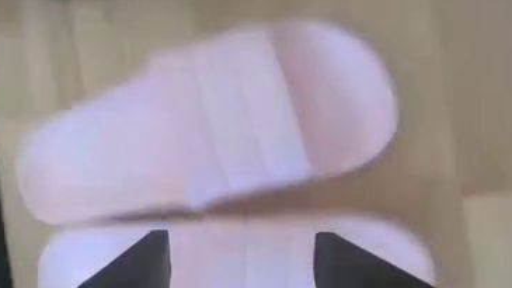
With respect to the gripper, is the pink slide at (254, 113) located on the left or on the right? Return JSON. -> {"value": "right"}
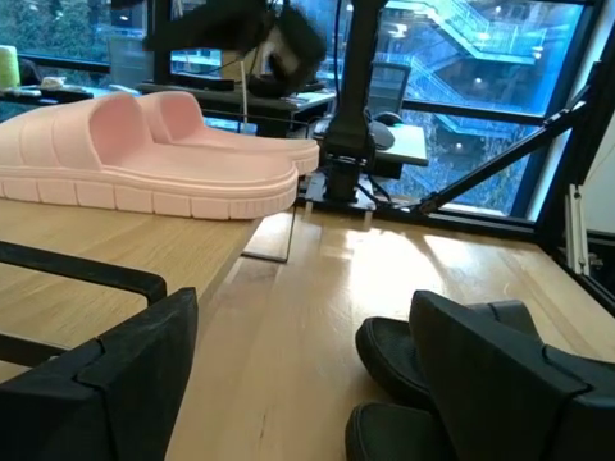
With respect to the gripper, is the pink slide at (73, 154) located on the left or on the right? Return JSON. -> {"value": "left"}
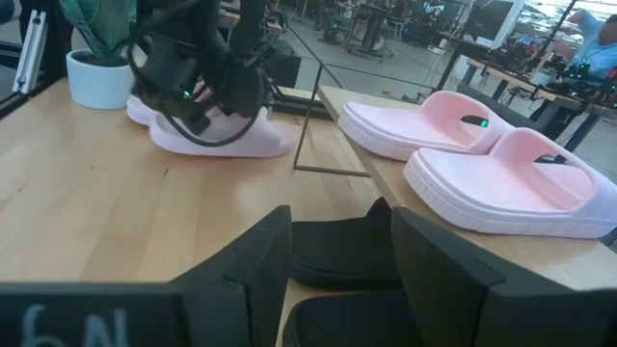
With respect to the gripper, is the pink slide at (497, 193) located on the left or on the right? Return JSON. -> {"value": "right"}
